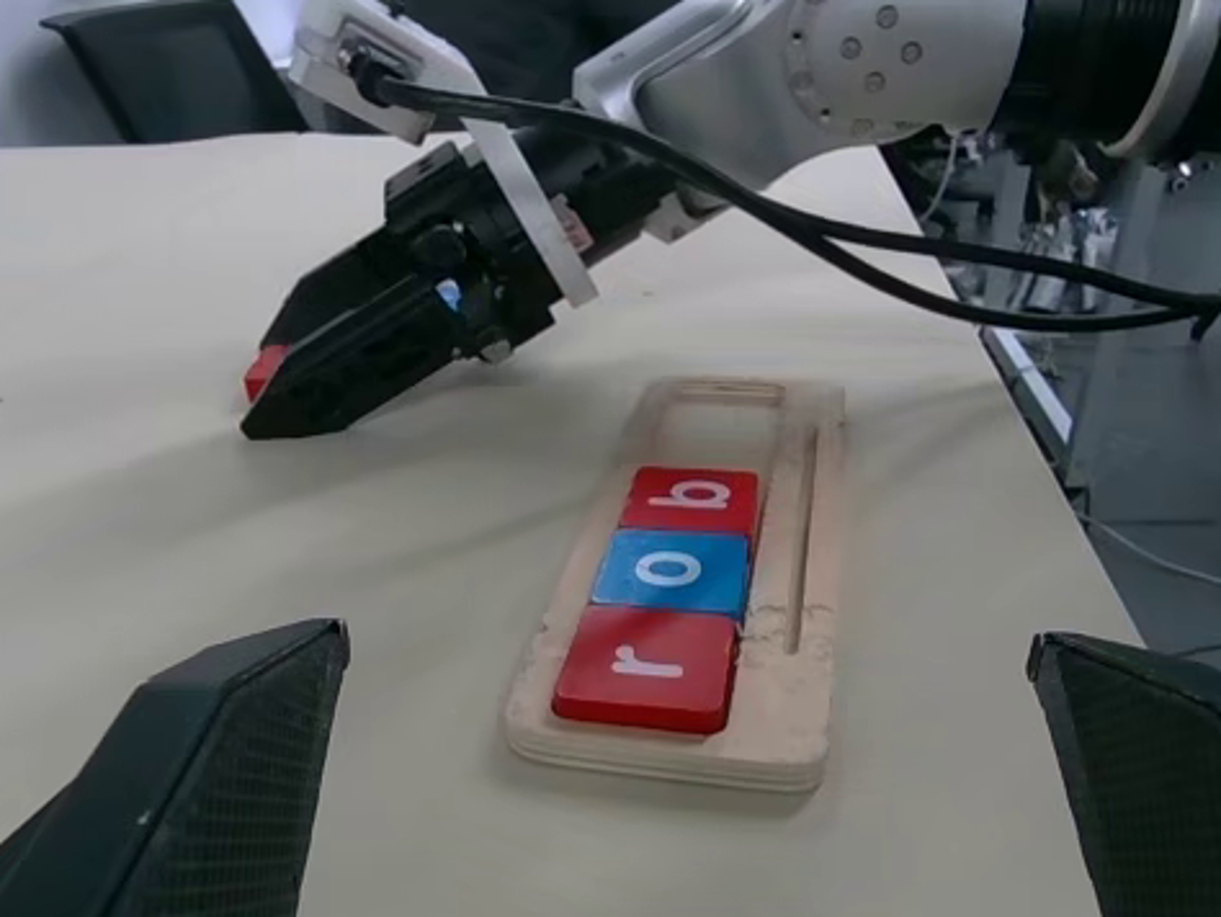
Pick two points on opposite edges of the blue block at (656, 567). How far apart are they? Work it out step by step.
Actual span: about 3.1 cm
Endpoints: (604, 562), (748, 578)
Apparent span = sqrt((748 - 604)^2 + (578 - 562)^2) = 145 px
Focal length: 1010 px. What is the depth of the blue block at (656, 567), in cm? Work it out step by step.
Depth = focal length * actual span / apparent span = 1010 * 3.1 / 145 = 21.6 cm
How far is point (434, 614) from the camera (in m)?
0.22
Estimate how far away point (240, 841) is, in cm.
7.3
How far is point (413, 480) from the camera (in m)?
0.27
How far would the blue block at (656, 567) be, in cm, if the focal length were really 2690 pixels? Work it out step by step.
Depth = focal length * actual span / apparent span = 2690 * 3.1 / 145 = 57.5 cm
